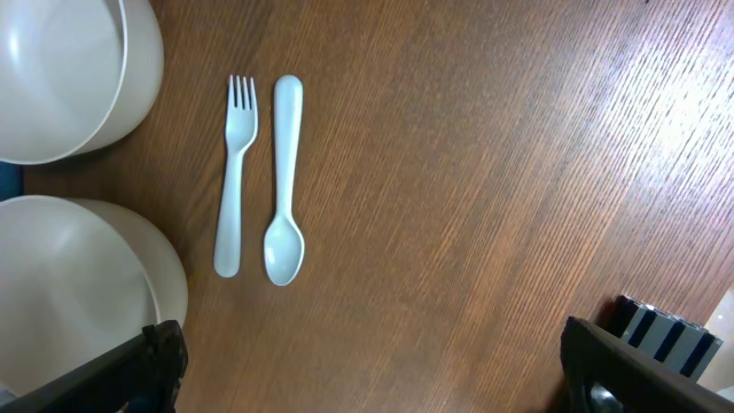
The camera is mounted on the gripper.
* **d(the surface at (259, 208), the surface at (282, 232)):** 2.8 centimeters
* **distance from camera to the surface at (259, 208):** 30.2 centimeters
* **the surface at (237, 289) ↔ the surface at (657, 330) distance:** 31.9 centimeters
